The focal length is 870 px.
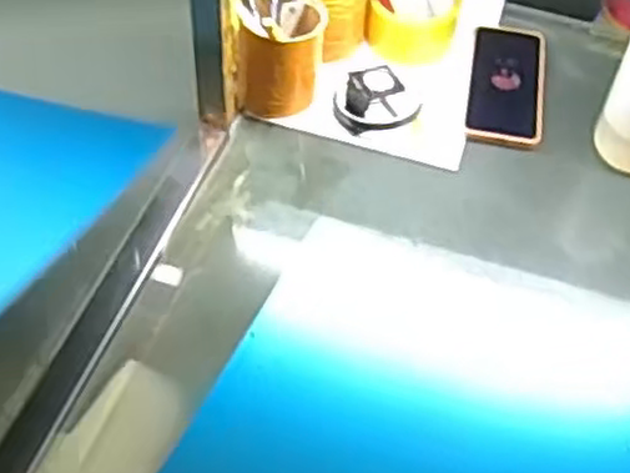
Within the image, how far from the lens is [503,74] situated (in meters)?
0.89

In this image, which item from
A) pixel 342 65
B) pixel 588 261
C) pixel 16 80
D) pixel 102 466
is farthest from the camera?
pixel 16 80

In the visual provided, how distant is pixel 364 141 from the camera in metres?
0.84

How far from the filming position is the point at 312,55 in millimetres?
821

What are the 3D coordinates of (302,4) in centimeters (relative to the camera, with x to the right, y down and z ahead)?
(-1.2, -22.3, 81.8)

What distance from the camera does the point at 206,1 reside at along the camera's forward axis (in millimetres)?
715

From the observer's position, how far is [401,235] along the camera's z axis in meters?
0.78

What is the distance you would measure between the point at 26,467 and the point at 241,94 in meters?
0.38

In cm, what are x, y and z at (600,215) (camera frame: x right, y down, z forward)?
(27.5, -2.0, 82.4)

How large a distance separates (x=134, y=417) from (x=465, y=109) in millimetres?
435

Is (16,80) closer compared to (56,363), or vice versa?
(56,363)

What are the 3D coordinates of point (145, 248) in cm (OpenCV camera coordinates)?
(-14.8, 1.0, 76.8)

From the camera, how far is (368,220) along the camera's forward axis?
782mm

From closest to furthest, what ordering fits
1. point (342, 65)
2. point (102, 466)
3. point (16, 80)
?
point (102, 466), point (342, 65), point (16, 80)

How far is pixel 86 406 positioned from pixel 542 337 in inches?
14.85

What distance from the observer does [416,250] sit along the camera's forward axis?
0.77 m

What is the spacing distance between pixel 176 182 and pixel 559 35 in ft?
1.52

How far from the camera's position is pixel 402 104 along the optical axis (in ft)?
2.81

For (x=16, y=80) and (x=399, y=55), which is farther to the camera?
(x=16, y=80)

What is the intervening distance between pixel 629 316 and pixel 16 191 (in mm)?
554

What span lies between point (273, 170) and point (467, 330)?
23.0cm

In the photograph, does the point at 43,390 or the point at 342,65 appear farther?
the point at 342,65

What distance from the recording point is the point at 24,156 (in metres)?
0.81
